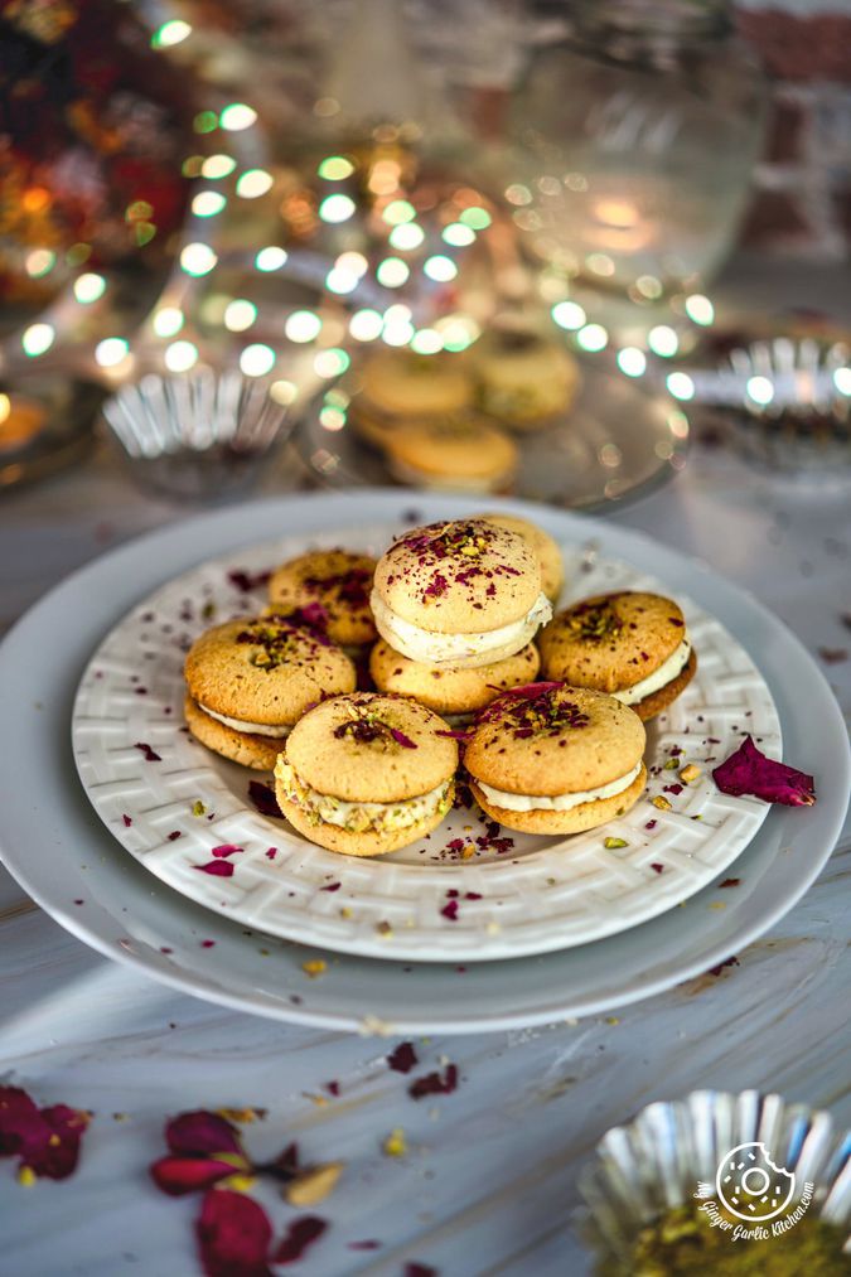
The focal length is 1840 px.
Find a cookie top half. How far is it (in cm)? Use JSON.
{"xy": [554, 741], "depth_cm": 51.0}
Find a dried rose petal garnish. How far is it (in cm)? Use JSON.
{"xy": [763, 778], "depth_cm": 52.6}
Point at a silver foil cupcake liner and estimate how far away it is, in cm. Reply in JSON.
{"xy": [197, 431], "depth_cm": 75.5}
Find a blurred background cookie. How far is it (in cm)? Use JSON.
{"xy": [453, 455], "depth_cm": 71.9}
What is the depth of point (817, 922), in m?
0.543
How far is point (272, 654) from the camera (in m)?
0.548
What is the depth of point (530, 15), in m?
0.924
